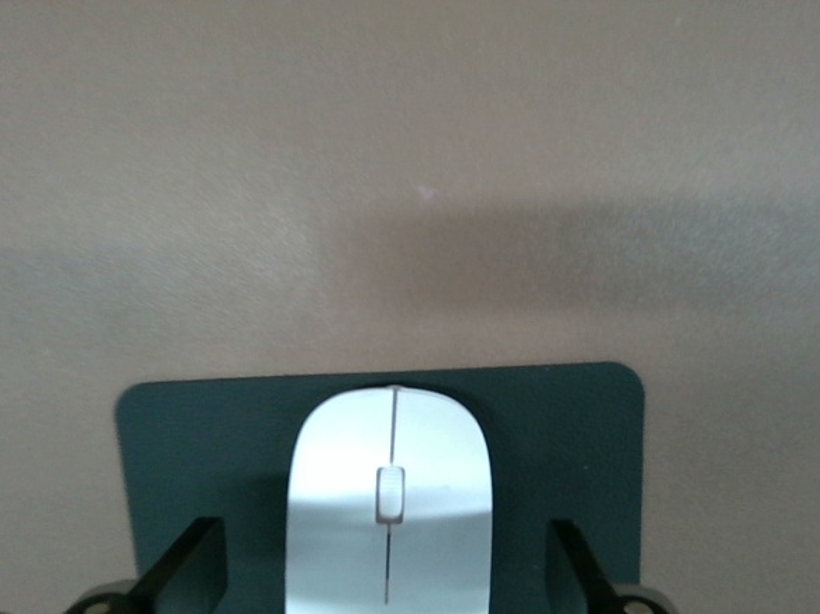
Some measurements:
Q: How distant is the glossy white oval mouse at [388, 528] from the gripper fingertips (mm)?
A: 20 millimeters
